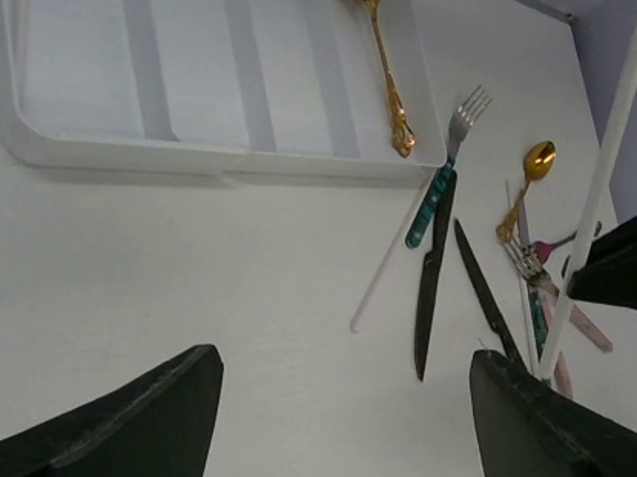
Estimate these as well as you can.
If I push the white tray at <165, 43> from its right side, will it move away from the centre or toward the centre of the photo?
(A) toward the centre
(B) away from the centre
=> B
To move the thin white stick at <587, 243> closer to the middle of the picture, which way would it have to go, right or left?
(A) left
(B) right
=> A
